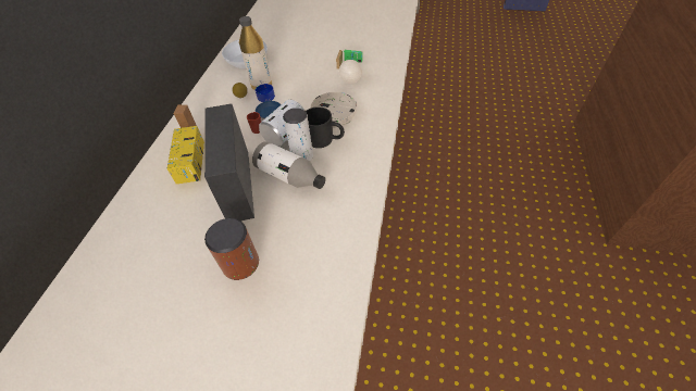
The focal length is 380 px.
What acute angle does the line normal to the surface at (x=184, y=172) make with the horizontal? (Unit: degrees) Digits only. 1
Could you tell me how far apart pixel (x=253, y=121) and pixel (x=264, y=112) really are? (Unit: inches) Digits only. 3.8
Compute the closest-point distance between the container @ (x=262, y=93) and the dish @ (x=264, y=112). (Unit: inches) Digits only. 0.5
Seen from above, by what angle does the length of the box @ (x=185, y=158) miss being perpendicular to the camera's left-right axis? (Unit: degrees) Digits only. 7
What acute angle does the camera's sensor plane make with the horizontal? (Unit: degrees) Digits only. 39
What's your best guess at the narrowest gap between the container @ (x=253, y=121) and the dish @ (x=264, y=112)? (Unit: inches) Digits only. 0.9
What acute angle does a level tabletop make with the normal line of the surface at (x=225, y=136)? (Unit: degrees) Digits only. 90
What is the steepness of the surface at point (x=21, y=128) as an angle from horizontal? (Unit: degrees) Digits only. 90
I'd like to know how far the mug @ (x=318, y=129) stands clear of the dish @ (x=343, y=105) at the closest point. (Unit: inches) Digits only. 0.4
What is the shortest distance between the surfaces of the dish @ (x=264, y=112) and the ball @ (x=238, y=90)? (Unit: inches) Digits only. 2.5
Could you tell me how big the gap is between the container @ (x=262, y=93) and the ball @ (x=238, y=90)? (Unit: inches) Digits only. 1.0
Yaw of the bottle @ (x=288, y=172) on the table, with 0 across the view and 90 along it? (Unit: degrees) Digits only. 33
